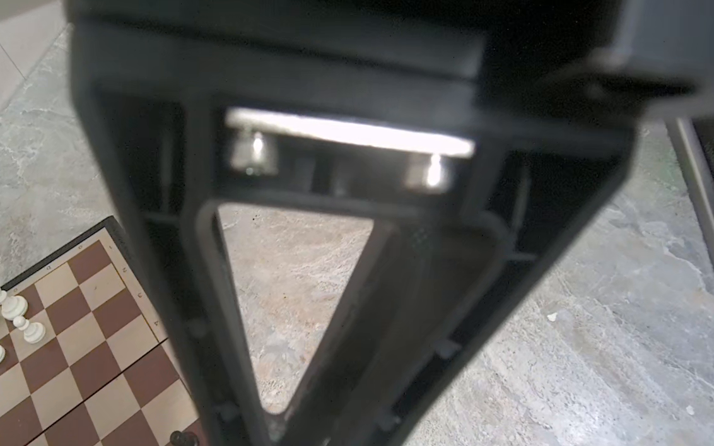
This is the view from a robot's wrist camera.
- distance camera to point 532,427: 27.0 centimetres
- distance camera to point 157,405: 25.7 centimetres
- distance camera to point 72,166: 42.1 centimetres
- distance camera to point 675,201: 37.0 centimetres
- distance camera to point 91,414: 25.2 centimetres
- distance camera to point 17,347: 28.2 centimetres
